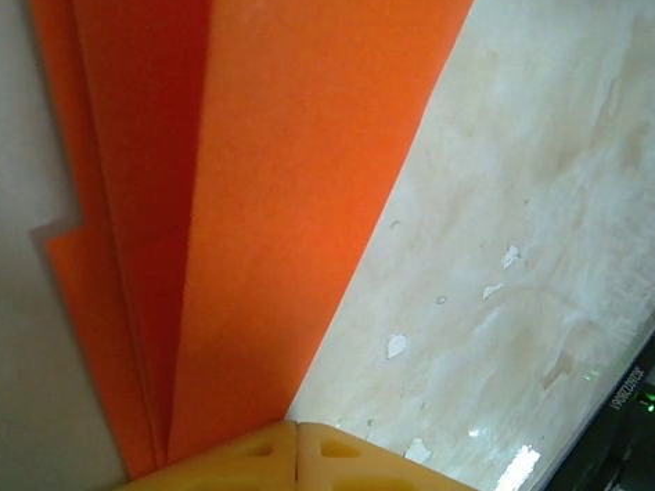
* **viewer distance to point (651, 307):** 328 millimetres
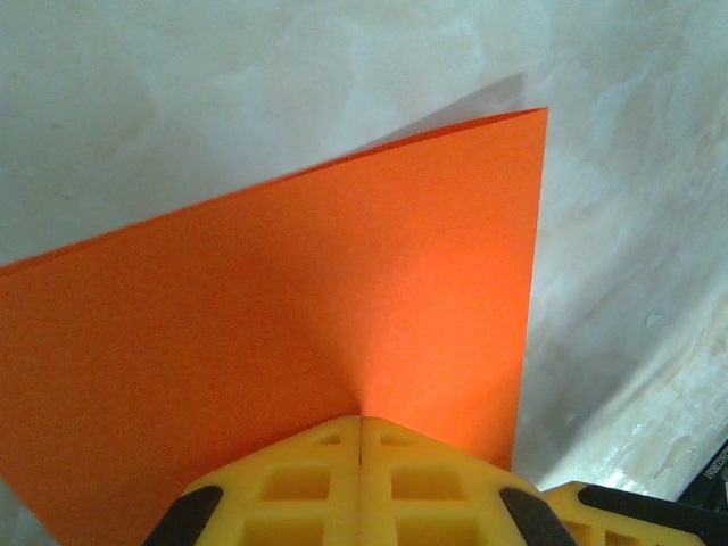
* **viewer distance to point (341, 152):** 69 millimetres
